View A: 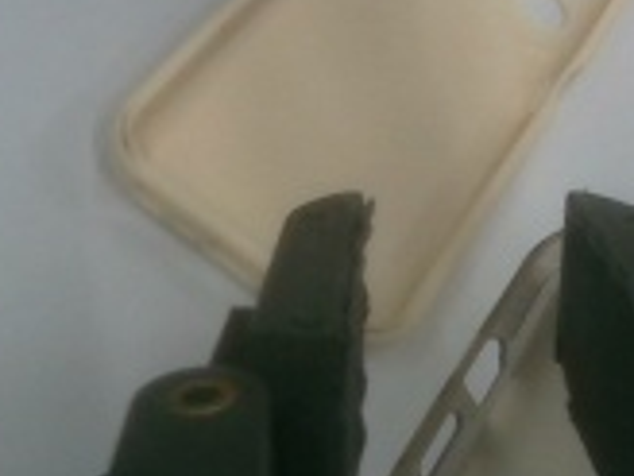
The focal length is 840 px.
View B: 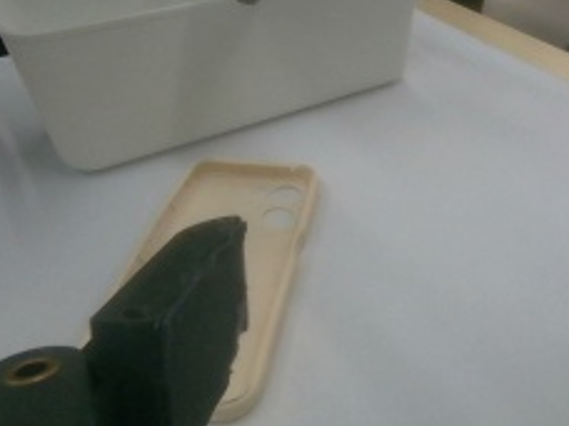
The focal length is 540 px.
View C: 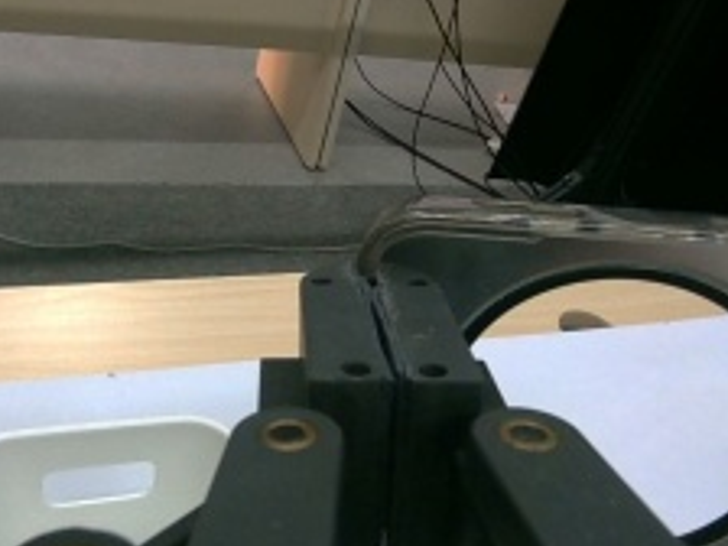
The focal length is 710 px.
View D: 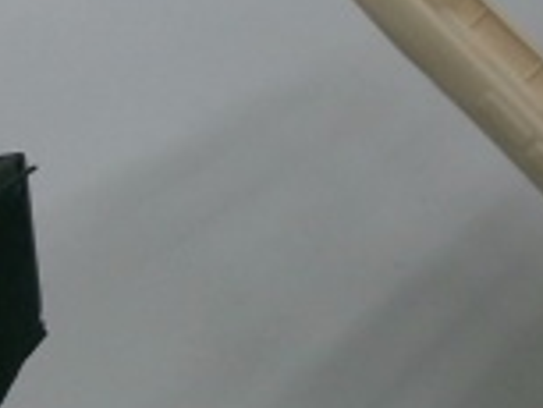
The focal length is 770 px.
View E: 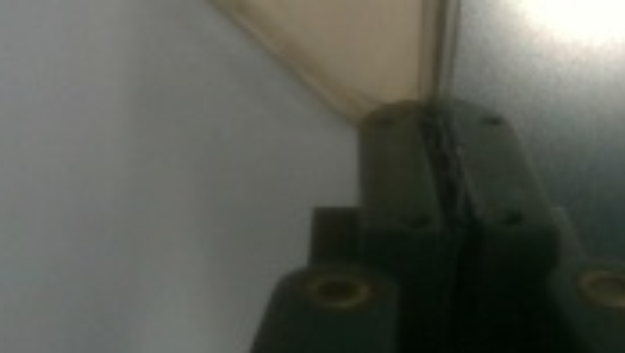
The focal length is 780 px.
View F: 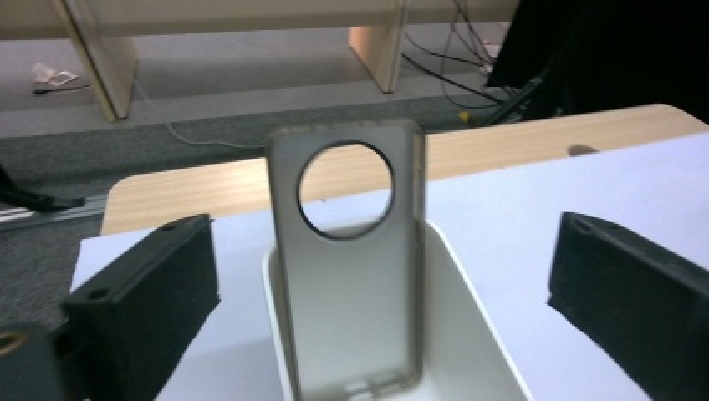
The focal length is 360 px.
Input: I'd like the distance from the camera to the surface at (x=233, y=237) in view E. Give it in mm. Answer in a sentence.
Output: By my estimate, the surface at (x=233, y=237) in view E is 166 mm from the camera.
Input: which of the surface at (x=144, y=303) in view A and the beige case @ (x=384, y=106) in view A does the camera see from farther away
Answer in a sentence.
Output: Of the surface at (x=144, y=303) in view A and the beige case @ (x=384, y=106) in view A, the more remote from the camera is the beige case @ (x=384, y=106) in view A.
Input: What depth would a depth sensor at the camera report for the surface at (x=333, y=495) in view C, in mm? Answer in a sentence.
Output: From the lens, the surface at (x=333, y=495) in view C is about 63 mm away.
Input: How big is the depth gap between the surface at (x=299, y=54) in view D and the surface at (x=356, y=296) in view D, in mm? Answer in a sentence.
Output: The depth gap between the surface at (x=356, y=296) in view D and the farther surface at (x=299, y=54) in view D is 87 mm.
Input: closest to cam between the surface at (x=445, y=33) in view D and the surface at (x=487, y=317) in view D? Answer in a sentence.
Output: Between the surface at (x=445, y=33) in view D and the surface at (x=487, y=317) in view D, the lens is nearest to the surface at (x=445, y=33) in view D.
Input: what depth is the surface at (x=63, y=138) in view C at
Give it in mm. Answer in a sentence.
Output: The depth of the surface at (x=63, y=138) in view C is 1740 mm.
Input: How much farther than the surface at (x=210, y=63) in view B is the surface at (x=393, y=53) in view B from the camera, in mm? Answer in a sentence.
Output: Along the viewing axis, the surface at (x=393, y=53) in view B lies beyond the surface at (x=210, y=63) in view B by 63 mm.
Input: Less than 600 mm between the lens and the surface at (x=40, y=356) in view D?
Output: Yep.
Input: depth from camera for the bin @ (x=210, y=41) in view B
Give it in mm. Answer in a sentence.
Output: Seen from the camera, the bin @ (x=210, y=41) in view B lies at a depth of 338 mm.
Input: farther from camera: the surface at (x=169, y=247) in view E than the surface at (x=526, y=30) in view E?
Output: Yep.
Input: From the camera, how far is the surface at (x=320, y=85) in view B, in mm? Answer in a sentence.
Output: The distance from the camera to the surface at (x=320, y=85) in view B is 396 mm.
